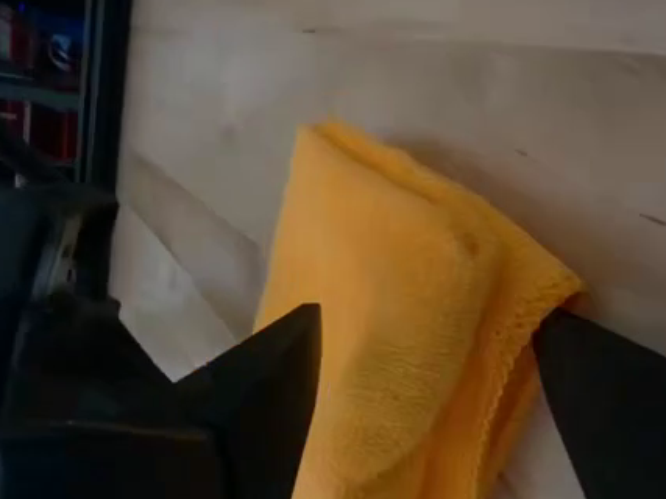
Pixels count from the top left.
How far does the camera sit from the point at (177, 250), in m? around 0.327 m
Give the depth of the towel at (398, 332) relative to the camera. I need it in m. around 0.117 m
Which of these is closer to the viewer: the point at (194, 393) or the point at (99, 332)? the point at (194, 393)
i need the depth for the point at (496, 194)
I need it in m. around 0.121 m
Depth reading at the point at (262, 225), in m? around 0.227 m
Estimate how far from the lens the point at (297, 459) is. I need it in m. around 0.089 m
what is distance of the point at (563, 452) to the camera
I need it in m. around 0.106 m
